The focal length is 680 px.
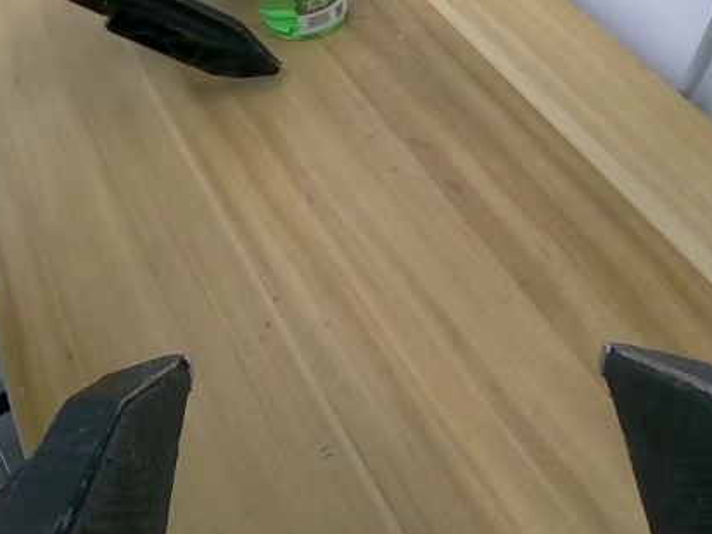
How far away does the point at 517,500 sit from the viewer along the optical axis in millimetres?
218

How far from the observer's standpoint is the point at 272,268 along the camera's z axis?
27.6 cm

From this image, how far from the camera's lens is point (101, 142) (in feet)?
1.081

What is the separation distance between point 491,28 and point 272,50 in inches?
4.36

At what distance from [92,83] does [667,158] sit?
0.924 feet

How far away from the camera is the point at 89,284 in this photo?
0.938ft

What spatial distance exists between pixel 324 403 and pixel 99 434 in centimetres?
17.4

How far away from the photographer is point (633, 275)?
26.1cm

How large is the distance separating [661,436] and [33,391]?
24.5cm

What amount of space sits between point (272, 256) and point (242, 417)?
0.070 meters

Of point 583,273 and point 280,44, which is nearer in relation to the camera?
point 583,273

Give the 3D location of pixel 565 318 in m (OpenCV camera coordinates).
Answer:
(0.078, 0.019, 0.253)

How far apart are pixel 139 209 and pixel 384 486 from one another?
166 mm

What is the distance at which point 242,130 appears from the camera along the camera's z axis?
320 mm

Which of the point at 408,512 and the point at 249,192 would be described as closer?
the point at 408,512

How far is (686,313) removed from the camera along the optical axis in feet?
0.822

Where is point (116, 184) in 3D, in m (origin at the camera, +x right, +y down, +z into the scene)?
(-0.111, -0.038, 0.314)

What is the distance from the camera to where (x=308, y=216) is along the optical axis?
28.8 cm

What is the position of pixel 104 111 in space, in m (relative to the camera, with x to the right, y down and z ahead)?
(-0.126, -0.078, 0.341)

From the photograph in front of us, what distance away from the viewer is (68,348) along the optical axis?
27.2 cm

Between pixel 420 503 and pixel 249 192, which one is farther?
pixel 249 192
